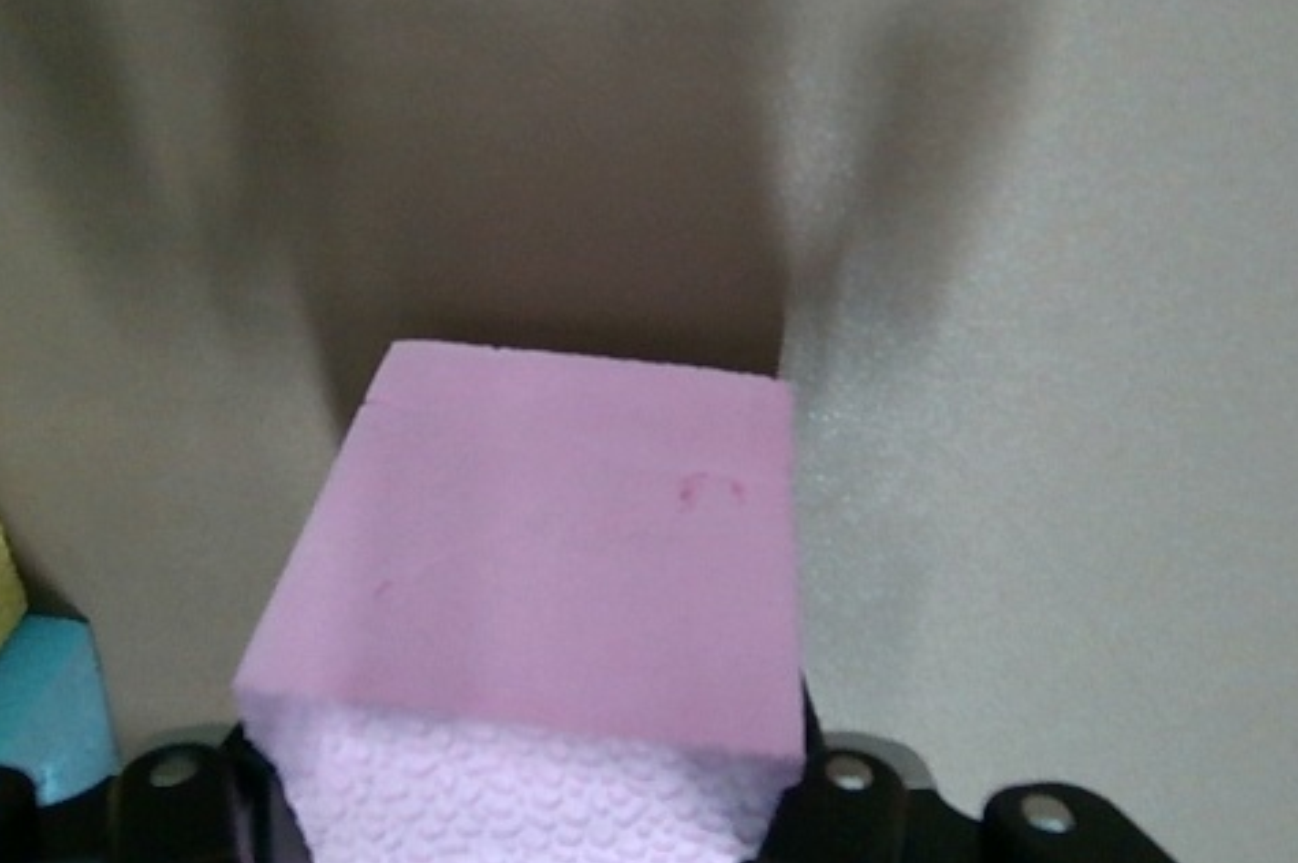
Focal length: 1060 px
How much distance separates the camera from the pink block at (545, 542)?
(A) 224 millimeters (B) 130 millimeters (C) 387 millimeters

(B) 130 millimeters

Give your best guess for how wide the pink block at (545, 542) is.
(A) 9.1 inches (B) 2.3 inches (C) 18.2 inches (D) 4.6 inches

(B) 2.3 inches

